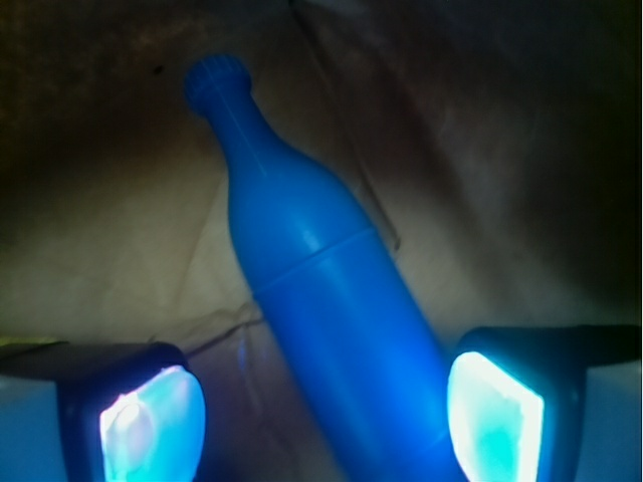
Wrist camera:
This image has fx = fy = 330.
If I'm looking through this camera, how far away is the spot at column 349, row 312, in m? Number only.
0.073

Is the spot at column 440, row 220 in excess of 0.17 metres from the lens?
No

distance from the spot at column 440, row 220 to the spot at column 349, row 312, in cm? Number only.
4.4

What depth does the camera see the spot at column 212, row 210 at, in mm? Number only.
103

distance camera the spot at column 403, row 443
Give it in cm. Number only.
6.9

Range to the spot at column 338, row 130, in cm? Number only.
10.2

